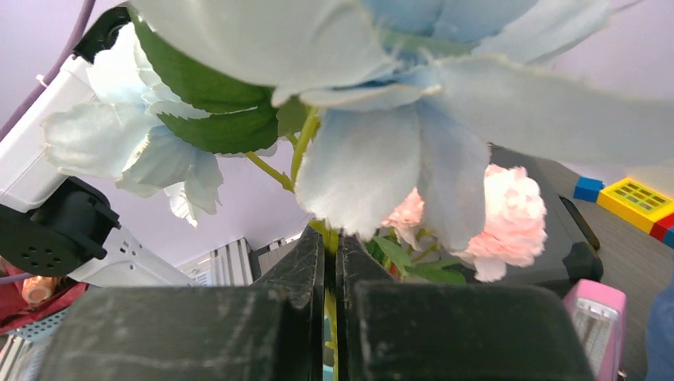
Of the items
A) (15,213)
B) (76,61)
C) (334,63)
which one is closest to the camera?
(334,63)

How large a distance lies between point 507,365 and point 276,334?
0.023m

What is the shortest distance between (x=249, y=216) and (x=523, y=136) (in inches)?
31.62

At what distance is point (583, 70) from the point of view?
0.644 meters

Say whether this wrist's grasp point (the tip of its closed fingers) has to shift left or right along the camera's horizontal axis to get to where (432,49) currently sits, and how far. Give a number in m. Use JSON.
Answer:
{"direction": "right", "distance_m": 0.021}

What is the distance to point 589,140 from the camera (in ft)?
0.201

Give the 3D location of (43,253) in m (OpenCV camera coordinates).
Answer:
(-0.300, 0.063, 0.345)

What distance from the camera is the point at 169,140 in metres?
0.103

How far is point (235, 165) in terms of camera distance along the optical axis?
0.744 meters

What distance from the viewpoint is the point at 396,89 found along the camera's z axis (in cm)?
6.8

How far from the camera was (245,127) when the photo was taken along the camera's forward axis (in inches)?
3.60

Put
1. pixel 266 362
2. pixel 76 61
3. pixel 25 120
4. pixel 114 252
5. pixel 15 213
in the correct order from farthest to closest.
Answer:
pixel 114 252
pixel 15 213
pixel 25 120
pixel 76 61
pixel 266 362

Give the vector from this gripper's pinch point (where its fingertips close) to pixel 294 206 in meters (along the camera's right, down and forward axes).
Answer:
(-0.107, 0.020, 0.703)

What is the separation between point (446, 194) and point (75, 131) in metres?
0.106

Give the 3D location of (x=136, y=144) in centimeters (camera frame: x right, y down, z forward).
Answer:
(-6.0, -1.4, 10.1)

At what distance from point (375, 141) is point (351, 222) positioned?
17 mm

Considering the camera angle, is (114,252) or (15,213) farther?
(114,252)

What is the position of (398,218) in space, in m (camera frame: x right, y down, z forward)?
(0.042, 0.019, 0.241)

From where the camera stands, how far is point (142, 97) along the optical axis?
3.74 inches

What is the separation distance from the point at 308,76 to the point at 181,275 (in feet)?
1.604

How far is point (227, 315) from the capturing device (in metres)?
0.033

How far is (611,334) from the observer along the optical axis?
0.339 meters

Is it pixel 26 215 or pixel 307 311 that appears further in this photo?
pixel 26 215

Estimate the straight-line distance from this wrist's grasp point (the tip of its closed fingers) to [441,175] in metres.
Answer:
0.079

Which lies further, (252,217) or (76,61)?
(252,217)

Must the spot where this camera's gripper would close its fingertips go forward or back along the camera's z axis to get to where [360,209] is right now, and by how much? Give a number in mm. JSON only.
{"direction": "back", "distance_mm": 80}

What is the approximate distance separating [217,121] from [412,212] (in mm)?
173
